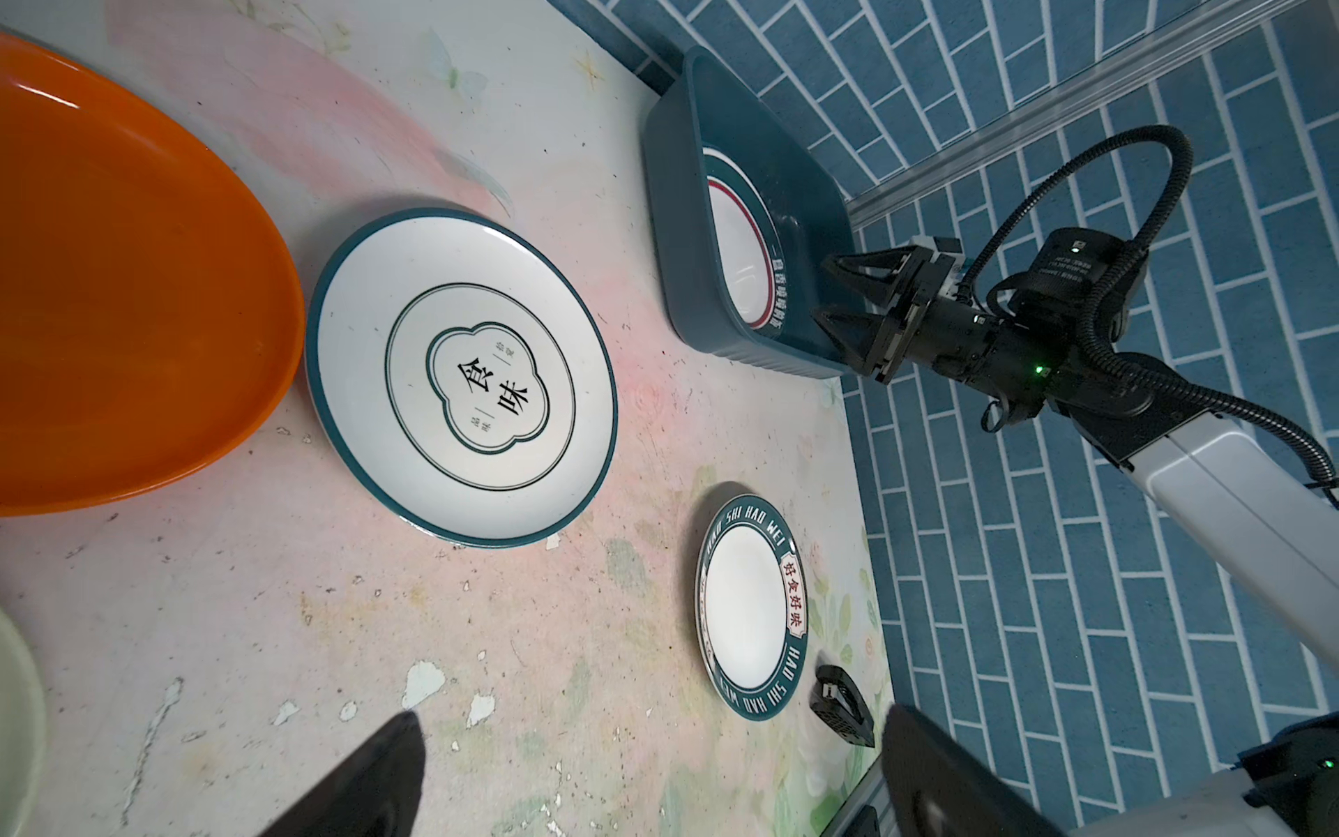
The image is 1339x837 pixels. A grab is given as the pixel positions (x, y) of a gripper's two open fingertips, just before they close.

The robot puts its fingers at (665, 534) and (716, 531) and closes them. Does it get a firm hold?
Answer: No

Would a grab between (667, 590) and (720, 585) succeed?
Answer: Yes

